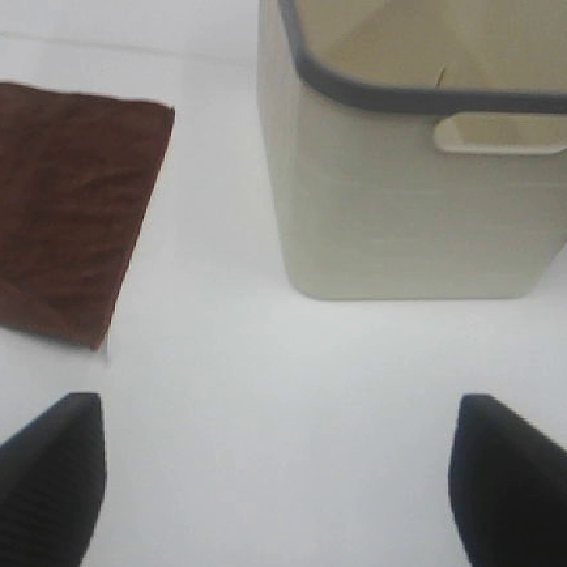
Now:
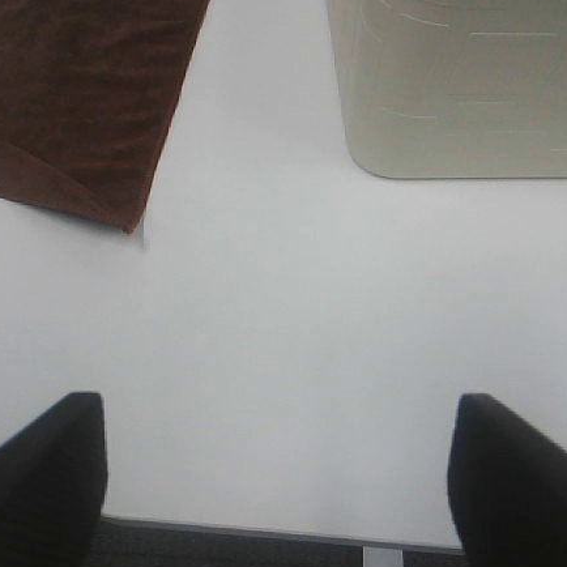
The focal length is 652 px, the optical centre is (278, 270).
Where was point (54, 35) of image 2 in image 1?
[30, 178]
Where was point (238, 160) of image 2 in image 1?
[192, 284]
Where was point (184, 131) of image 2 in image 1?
[145, 260]
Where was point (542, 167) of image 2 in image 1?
[448, 290]
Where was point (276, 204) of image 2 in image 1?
[225, 323]
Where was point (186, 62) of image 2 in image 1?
[146, 201]
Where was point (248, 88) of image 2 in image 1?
[201, 222]
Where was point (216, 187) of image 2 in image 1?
[172, 308]
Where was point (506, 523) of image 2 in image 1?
on the gripper
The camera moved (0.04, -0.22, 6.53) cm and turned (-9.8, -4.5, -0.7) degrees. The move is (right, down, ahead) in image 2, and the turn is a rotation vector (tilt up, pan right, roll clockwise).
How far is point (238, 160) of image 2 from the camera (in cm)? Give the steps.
Same point in image 1: (192, 284)
Lens distortion: small
Corrected for the turn = (192, 284) rotated by (9.8, 4.5, 0.7) degrees = (244, 171)
Shift in y = 171 - 160 = 11 px
Pixels from centre = 171 - 270 = -99 px
Depth = (focal length * move down - pixels from centre * move ahead) / shift = (652 * (-0.22) - (-99) * 6.53) / 11 = (-143.44 - (-646.47)) / 11 = 503.03 / 11 = 45.7 cm
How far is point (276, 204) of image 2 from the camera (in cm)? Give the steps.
Same point in image 1: (225, 323)
Lens distortion: small
Corrected for the turn = (225, 323) rotated by (9.8, 4.5, 0.7) degrees = (276, 211)
Shift in y = 211 - 204 = 7 px, too small to triangulate
Depth by eye ~ 42.6 cm
